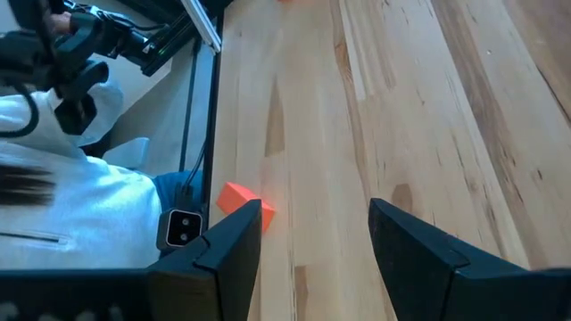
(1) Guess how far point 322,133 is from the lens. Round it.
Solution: About 12 inches
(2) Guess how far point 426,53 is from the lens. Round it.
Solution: About 10 inches
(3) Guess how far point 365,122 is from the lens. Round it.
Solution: About 11 inches
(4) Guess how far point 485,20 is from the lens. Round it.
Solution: About 9 inches
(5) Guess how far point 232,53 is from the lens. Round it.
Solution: About 19 inches
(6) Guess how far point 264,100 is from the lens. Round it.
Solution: About 15 inches
